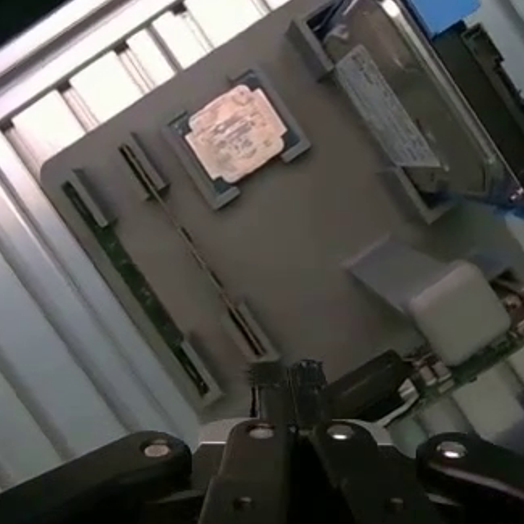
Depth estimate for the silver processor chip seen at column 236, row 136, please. ~345 millimeters
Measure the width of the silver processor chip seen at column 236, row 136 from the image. ~48 millimeters
